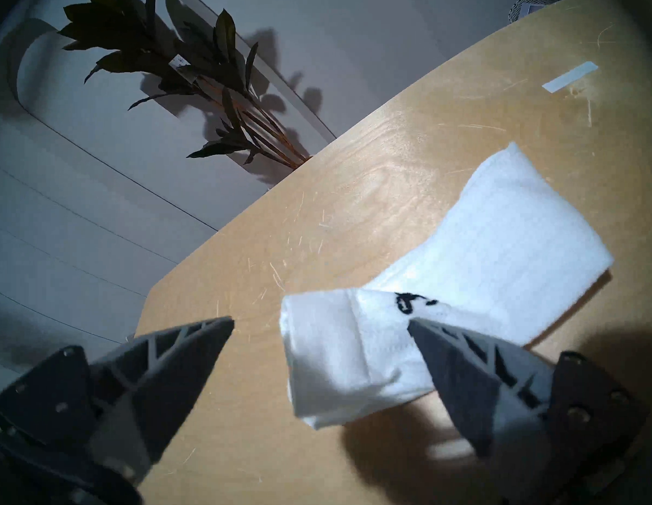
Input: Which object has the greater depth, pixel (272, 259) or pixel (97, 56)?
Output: Pixel (97, 56).
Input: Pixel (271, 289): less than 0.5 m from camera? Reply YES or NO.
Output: YES.
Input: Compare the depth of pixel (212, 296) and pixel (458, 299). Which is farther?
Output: Pixel (212, 296).
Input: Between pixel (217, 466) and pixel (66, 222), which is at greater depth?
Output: Pixel (66, 222).
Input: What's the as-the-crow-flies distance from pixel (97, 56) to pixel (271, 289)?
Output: About 1.815 m.
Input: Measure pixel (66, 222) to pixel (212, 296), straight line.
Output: About 2.197 m.
